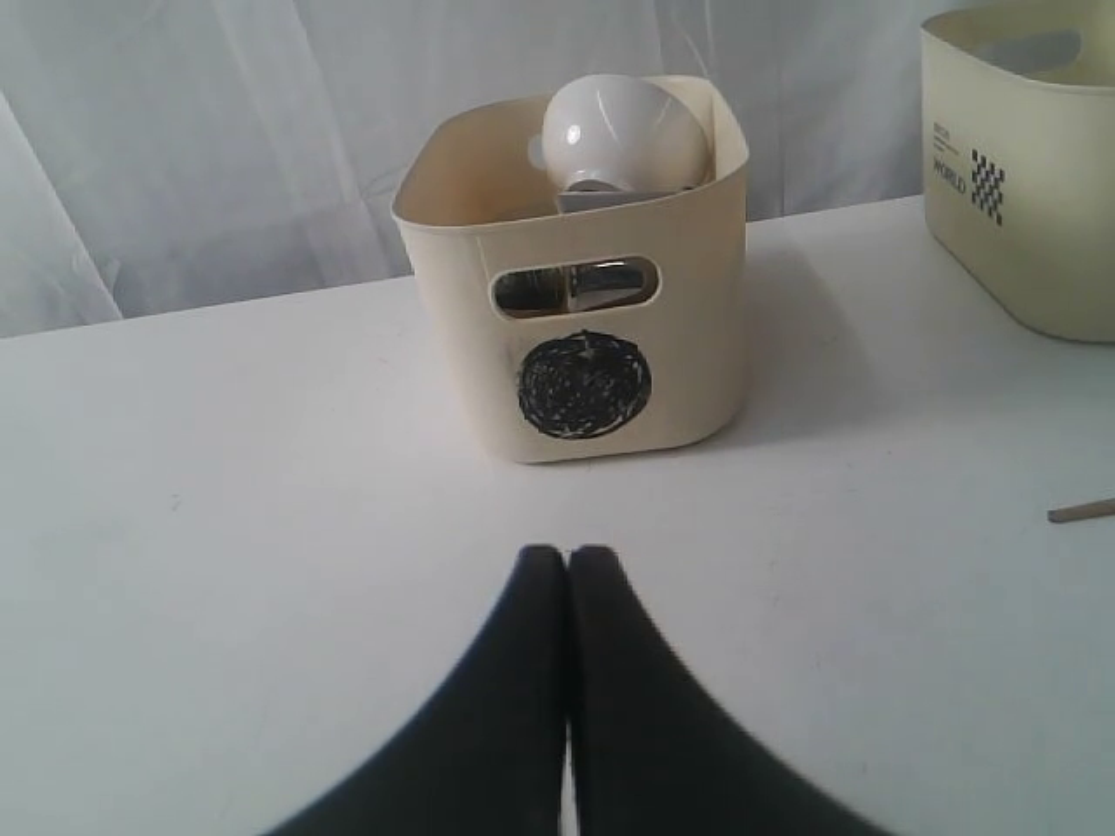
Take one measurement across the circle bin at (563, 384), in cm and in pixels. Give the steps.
Real span ≈ 15.7 cm
Edges: (423, 299), (744, 250)
Apparent span = √((744 − 423)² + (299 − 250)²) = 325 px
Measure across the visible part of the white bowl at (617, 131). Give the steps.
Real span ≈ 10.2 cm
Edges: (542, 132), (704, 135)
Apparent span = √((704 − 542)² + (135 − 132)²) = 162 px
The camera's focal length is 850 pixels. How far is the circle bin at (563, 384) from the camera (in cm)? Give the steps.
Depth = focal length × real span ÷ apparent span = 850 × 15.7 ÷ 325 = 41.1 cm
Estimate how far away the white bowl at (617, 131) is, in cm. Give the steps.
Depth = focal length × real span ÷ apparent span = 850 × 10.2 ÷ 162 = 53.5 cm
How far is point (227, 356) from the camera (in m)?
0.655
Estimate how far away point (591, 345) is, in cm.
41.2
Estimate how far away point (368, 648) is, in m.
0.367
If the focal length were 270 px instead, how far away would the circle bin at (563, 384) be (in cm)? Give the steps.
Depth = focal length × real span ÷ apparent span = 270 × 15.7 ÷ 325 = 13.0 cm
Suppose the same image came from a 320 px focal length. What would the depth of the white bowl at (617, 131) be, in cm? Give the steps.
Depth = focal length × real span ÷ apparent span = 320 × 10.2 ÷ 162 = 20.1 cm
